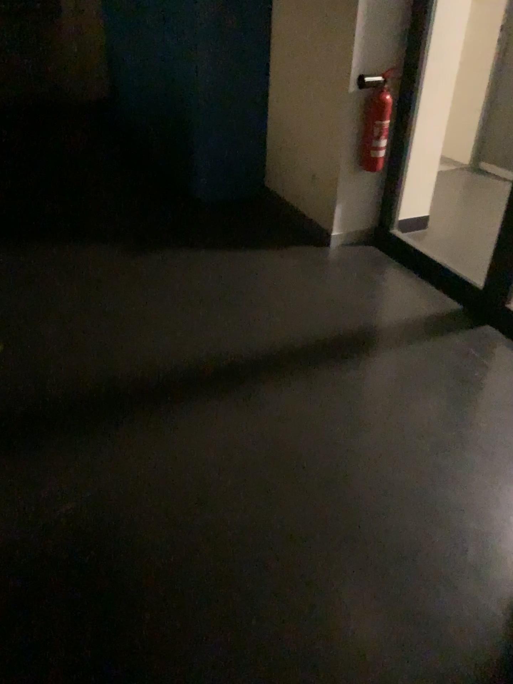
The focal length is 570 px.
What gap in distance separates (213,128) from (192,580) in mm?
2953

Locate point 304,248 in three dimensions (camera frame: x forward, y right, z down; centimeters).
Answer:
(336, 29, -51)

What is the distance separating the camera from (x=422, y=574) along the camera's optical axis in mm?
1589

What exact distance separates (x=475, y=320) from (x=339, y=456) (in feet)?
3.92

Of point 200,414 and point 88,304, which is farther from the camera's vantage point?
point 88,304

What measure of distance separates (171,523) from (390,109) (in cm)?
243

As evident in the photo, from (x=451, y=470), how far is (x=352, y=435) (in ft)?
1.14

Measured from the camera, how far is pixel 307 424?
208cm

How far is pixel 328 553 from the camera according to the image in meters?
1.64

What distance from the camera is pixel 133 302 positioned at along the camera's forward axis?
9.14 feet

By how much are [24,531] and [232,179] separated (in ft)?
9.36

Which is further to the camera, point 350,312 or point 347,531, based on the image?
point 350,312

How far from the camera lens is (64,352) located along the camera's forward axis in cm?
241

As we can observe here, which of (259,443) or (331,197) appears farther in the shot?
(331,197)

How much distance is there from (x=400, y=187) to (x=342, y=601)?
2410 mm

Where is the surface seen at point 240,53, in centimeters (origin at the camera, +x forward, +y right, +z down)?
(351, -9, -173)

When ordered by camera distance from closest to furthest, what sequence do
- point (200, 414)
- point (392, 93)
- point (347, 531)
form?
point (347, 531)
point (200, 414)
point (392, 93)

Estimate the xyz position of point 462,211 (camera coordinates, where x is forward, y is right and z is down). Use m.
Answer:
(3.94, 1.43, -0.85)

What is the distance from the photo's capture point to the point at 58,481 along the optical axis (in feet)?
5.98

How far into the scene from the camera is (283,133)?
3645 millimetres

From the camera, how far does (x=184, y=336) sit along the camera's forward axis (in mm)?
2543

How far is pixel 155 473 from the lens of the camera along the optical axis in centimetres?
187

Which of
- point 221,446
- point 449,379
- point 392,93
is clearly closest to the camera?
point 221,446
